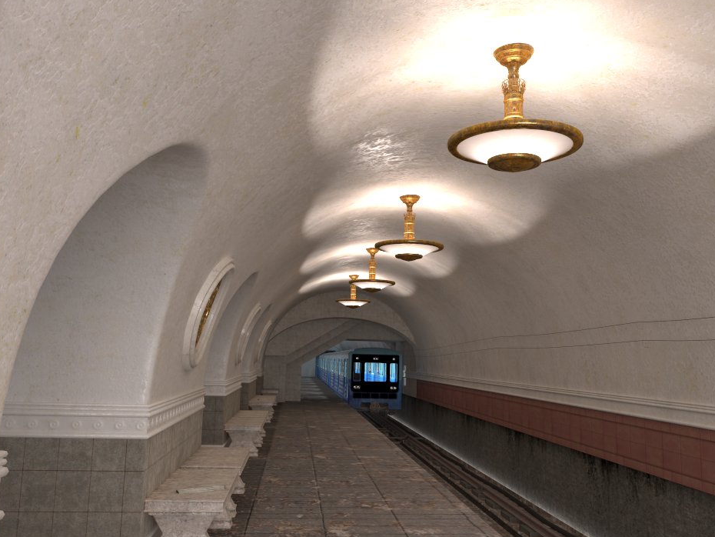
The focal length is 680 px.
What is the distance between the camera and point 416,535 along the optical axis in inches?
253

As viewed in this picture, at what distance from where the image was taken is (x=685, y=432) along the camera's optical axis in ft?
25.5

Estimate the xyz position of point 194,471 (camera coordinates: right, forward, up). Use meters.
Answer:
(-1.58, 6.65, -1.97)

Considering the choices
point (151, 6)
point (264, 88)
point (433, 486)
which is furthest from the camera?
point (433, 486)

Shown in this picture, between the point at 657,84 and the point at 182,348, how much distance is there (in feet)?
15.6

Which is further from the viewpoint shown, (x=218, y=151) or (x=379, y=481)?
(x=379, y=481)

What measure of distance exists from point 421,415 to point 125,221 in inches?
807

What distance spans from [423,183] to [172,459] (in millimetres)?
4854

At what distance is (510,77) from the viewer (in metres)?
5.21

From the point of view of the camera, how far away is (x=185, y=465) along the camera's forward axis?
274 inches

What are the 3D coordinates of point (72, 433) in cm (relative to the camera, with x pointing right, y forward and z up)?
(-217, 522, -126)

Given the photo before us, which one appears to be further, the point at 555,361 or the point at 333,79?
the point at 555,361

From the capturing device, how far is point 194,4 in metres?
2.75

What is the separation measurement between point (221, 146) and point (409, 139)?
3282mm

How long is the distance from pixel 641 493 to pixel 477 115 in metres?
5.57

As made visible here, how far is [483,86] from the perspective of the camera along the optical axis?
234 inches

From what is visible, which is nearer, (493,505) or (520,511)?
(520,511)

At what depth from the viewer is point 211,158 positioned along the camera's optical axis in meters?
4.38

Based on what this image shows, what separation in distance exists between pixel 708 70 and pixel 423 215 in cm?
654

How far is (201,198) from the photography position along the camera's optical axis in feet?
15.8

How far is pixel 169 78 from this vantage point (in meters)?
3.03

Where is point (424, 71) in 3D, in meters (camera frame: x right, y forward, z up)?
(0.53, 5.44, 1.58)

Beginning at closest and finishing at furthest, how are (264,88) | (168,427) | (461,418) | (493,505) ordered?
(264,88) < (168,427) < (493,505) < (461,418)
